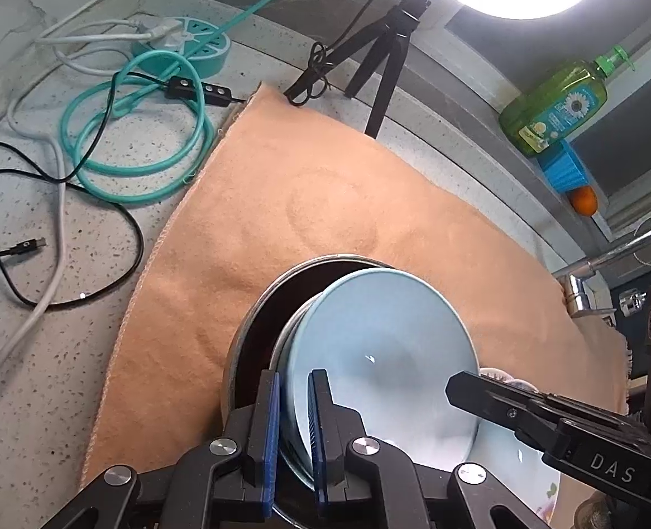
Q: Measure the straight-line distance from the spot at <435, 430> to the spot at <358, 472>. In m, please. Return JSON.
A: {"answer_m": 0.105}
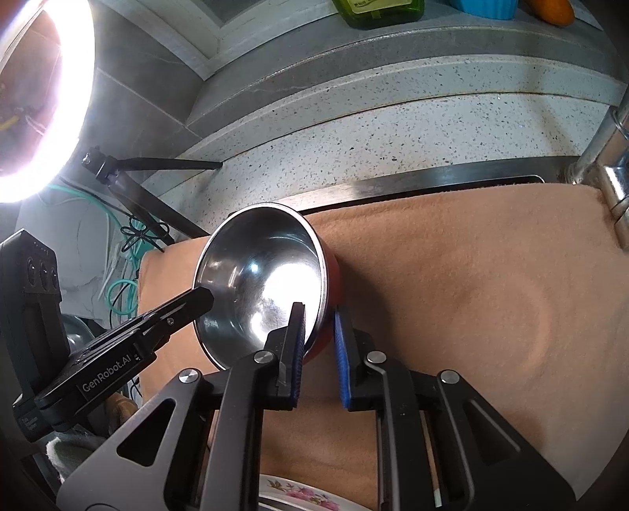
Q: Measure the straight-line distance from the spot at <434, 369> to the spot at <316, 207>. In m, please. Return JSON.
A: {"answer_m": 0.173}
